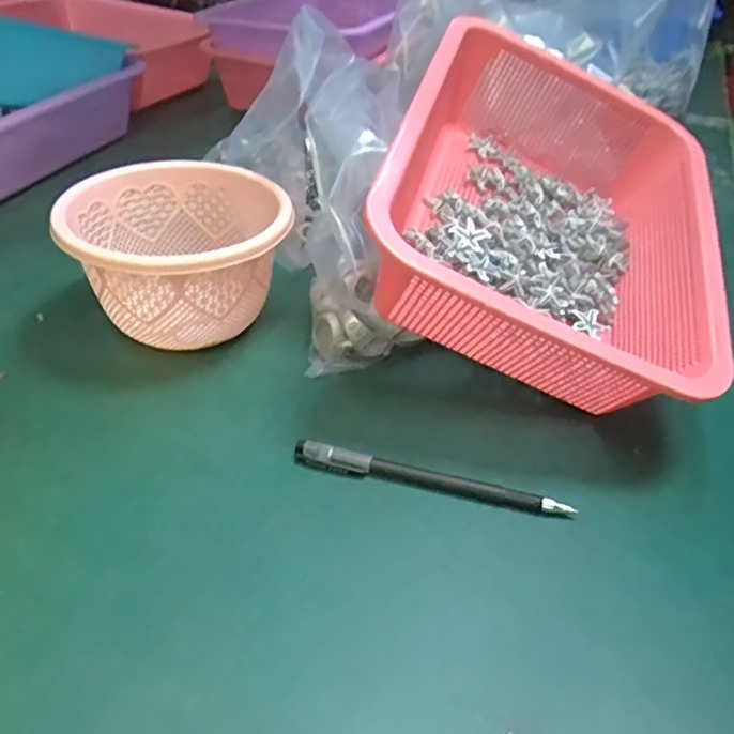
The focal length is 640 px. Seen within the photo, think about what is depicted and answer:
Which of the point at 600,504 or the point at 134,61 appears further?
the point at 134,61

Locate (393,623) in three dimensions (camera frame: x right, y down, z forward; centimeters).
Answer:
(1.2, 11.8, 29.6)

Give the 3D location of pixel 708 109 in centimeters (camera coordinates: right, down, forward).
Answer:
(48.0, -36.1, 89.9)

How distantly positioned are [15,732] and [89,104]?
569mm

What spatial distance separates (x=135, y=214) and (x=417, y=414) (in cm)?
25.8

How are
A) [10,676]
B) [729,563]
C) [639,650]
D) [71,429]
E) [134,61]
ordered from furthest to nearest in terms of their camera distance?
[134,61], [71,429], [729,563], [639,650], [10,676]

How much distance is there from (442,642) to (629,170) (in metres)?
0.402

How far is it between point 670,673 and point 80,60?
2.440 ft

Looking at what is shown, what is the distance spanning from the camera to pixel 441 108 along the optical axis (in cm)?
50.4

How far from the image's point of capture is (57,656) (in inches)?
10.72

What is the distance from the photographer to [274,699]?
10.45 inches

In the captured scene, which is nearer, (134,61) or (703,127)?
(134,61)

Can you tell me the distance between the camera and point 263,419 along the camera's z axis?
39.1 cm

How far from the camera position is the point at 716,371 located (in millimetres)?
343

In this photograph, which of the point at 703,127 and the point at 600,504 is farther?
the point at 703,127

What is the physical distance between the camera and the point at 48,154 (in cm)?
60.2

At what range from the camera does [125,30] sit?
933mm

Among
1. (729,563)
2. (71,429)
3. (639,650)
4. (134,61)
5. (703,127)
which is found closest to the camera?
(639,650)

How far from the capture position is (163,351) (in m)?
0.433

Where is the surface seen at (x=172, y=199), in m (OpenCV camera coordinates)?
(-0.144, -0.125, 0.477)

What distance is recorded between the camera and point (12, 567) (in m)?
0.304

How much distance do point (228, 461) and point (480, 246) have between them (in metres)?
0.226

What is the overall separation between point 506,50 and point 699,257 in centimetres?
21.6
